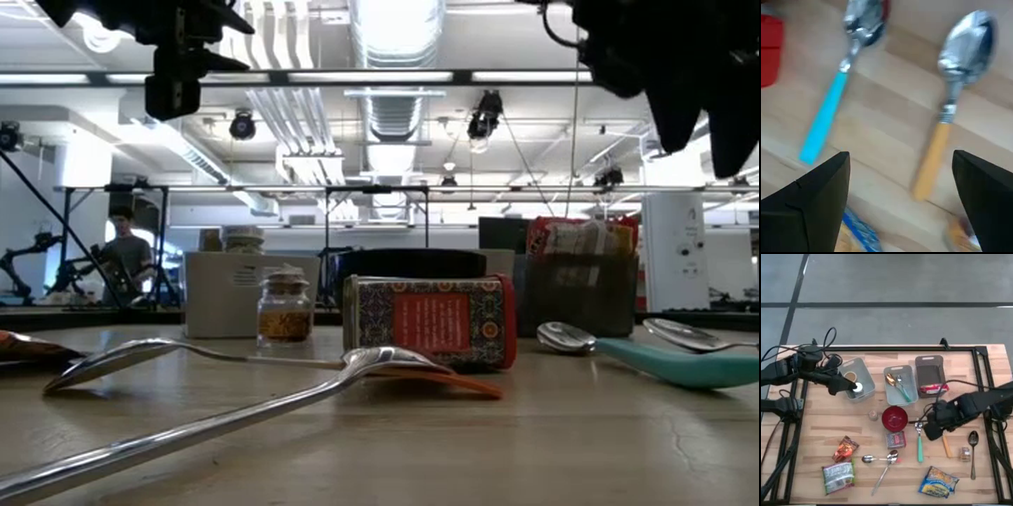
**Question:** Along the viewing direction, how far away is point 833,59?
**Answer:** Its depth is about 0.222m.

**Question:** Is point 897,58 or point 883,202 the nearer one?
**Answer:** The closer one is point 897,58.

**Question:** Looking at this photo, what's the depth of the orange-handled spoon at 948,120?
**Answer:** About 0.218m.

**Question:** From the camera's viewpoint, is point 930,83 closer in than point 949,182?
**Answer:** Yep

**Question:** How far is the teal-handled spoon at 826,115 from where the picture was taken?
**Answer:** I'd say 0.232m.

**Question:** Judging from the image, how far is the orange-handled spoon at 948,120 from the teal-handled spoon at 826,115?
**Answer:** About 0.121m.

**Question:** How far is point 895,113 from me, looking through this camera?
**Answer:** I'd say 0.232m.

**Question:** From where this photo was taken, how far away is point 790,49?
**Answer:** Point 790,49 sits about 0.225m away.

